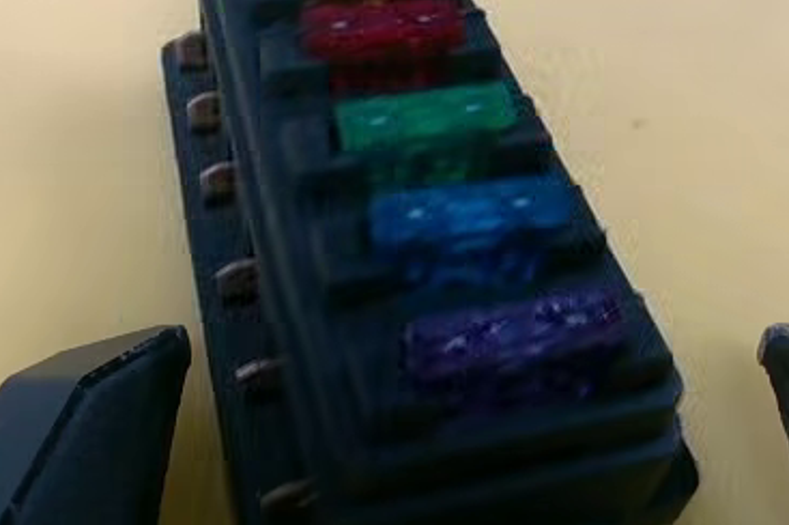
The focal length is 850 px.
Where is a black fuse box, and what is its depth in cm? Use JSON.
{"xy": [353, 416], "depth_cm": 7.9}
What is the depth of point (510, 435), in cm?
7.9
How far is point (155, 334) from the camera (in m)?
0.096
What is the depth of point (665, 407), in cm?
8.2
